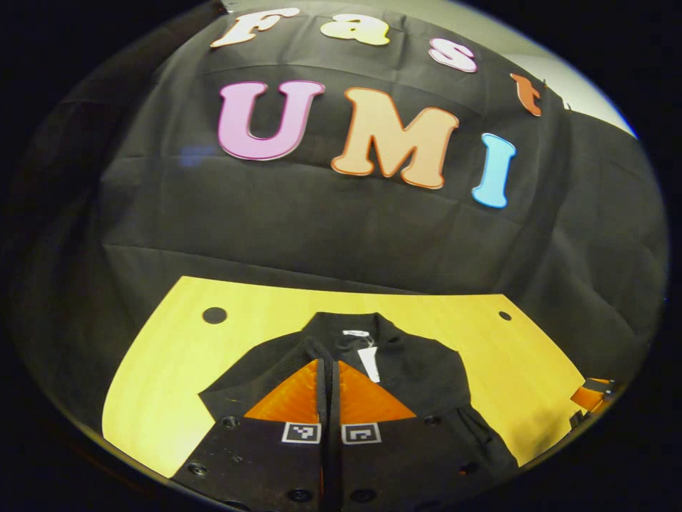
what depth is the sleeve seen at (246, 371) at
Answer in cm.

25

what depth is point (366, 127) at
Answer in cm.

47

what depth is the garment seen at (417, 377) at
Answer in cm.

28

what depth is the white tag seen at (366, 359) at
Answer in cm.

32

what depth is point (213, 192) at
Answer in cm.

49

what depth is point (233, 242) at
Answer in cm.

55

